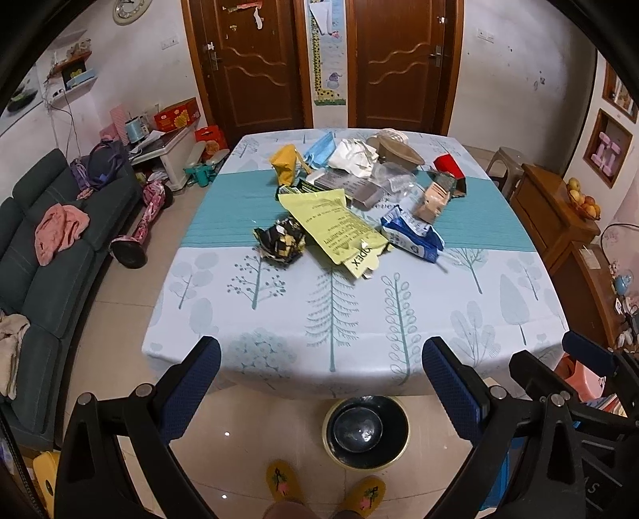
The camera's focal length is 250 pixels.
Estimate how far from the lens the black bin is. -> Depth: 71.5 cm.
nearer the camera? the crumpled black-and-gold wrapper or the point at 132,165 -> Should be the crumpled black-and-gold wrapper.
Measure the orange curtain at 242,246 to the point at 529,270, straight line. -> No orange curtain in view, so I can't say.
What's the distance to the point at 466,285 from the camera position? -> About 30.3 cm from the camera.
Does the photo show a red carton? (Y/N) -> Y
